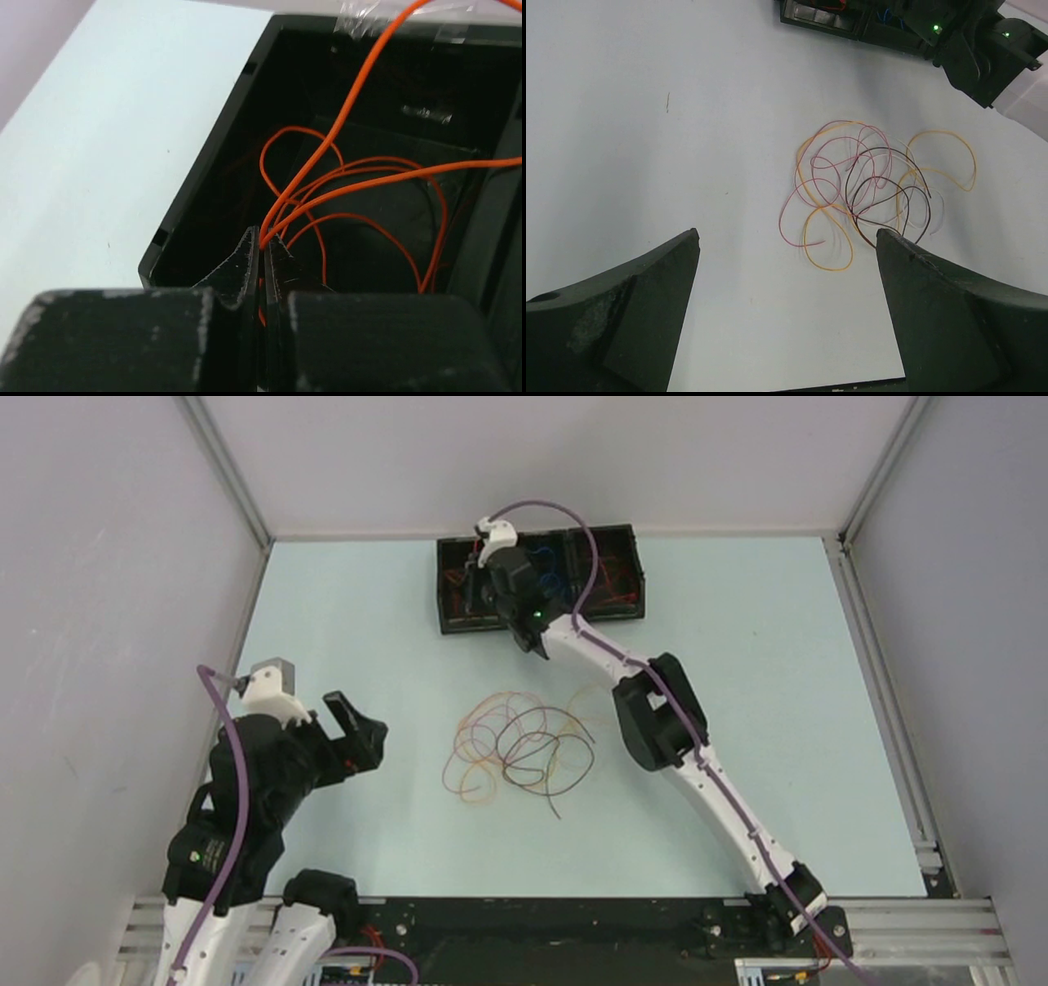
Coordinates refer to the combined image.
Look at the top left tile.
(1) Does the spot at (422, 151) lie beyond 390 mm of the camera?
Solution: no
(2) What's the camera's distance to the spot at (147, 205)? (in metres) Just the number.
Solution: 0.255
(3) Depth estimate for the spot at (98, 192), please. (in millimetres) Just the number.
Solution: 281
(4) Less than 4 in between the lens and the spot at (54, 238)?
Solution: no
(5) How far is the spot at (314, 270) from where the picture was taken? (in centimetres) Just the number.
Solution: 18.4
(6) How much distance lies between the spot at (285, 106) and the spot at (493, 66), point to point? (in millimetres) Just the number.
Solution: 98
